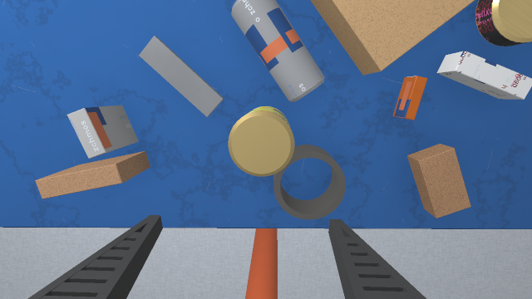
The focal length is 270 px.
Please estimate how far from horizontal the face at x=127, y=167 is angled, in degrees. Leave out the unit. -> 90
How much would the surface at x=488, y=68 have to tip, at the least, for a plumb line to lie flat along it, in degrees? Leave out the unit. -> 90
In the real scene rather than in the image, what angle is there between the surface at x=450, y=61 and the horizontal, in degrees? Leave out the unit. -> 90
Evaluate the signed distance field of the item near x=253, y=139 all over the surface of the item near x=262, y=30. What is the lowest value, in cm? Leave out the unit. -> 1.8
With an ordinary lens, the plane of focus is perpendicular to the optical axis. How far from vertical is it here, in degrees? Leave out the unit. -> 78
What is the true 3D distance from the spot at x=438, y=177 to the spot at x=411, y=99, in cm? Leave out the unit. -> 11.0
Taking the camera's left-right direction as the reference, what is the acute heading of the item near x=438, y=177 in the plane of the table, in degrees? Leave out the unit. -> 68
